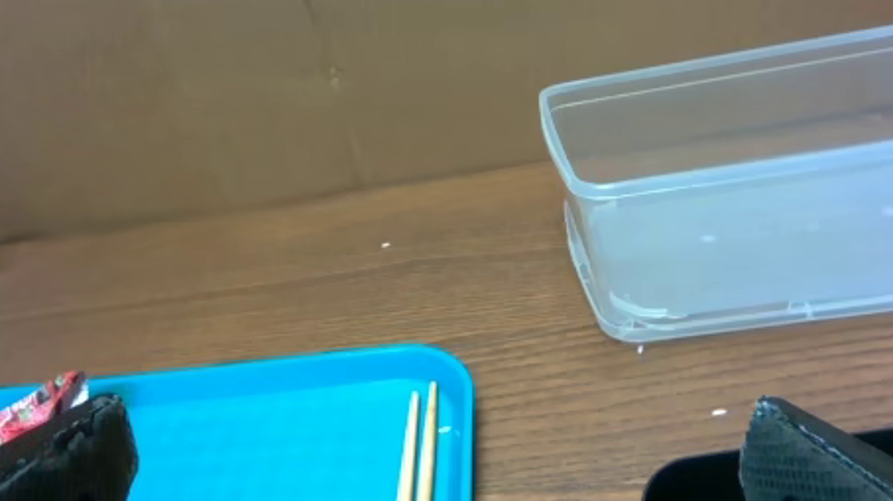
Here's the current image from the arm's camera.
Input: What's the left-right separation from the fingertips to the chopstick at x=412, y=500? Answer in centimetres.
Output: 1.2 centimetres to the left.
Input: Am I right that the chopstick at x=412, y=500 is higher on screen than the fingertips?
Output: No.
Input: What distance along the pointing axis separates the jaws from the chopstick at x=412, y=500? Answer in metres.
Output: ~0.142 metres.
